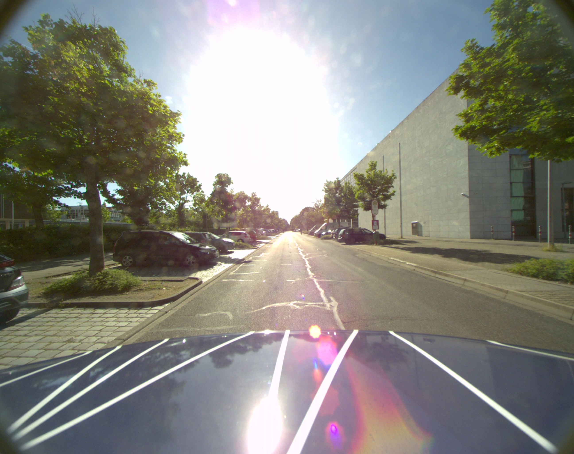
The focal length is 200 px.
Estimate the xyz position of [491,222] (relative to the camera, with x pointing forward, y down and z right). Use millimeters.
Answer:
(17301, -597, 17502)

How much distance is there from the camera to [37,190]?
10.8 metres

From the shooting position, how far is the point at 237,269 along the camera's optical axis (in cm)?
885

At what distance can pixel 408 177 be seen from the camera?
26.1 m

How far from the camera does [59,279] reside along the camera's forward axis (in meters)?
6.97

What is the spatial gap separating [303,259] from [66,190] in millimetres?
14221

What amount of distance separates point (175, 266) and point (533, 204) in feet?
91.0

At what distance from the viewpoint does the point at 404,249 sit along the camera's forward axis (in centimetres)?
1298

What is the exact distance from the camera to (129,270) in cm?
852

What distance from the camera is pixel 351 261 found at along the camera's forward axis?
10087 mm

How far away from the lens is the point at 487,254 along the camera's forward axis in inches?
394

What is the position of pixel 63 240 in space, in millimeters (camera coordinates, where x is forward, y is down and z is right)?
(11297, 617, -12617)

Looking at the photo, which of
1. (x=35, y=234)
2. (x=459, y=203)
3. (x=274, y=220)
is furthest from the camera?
(x=274, y=220)

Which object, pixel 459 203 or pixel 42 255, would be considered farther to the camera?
pixel 459 203

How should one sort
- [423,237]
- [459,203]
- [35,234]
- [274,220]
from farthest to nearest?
[274,220]
[423,237]
[459,203]
[35,234]

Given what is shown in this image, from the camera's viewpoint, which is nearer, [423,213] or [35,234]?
[35,234]

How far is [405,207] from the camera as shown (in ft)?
88.4

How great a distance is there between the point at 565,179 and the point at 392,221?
15679 millimetres

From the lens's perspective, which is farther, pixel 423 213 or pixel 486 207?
pixel 423 213

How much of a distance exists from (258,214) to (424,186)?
2097 cm

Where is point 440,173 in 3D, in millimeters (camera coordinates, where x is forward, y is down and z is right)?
(20564, -5677, 15572)

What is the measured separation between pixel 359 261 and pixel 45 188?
18.4m

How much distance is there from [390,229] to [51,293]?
33930mm
